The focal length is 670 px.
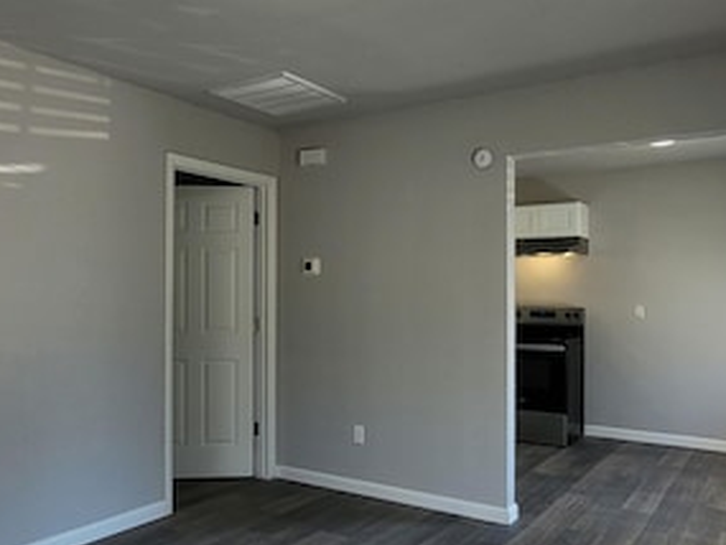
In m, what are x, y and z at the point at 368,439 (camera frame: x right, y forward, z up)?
(0.03, 4.12, -1.03)

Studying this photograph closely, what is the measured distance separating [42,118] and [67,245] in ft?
1.96

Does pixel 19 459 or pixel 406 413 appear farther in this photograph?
pixel 406 413

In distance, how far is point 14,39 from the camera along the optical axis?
9.72 feet

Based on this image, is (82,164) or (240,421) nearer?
(82,164)

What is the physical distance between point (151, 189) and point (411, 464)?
2.15 meters

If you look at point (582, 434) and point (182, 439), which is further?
point (582, 434)

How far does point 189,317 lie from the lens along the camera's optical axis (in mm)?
4579

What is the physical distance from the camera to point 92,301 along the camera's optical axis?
11.1 feet

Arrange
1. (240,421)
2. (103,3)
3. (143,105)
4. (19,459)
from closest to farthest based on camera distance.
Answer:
(103,3)
(19,459)
(143,105)
(240,421)

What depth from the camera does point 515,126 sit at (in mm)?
3563

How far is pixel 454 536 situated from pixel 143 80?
2845 mm

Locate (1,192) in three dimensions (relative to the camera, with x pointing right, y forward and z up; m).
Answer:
(-1.59, 3.01, 0.35)

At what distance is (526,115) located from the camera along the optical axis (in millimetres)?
3527

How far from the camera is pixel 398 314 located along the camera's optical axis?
401 centimetres

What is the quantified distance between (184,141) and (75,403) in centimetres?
155

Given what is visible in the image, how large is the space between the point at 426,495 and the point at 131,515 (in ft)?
5.33

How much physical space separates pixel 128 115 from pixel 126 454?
178 cm

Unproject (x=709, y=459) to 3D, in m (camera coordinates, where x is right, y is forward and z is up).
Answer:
(2.54, 4.83, -1.37)

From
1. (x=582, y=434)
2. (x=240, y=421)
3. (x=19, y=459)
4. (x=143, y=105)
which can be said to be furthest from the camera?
(x=582, y=434)

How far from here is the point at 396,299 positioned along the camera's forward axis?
402 cm

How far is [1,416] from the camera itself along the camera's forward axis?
3005 mm

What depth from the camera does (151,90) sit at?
3.66 meters
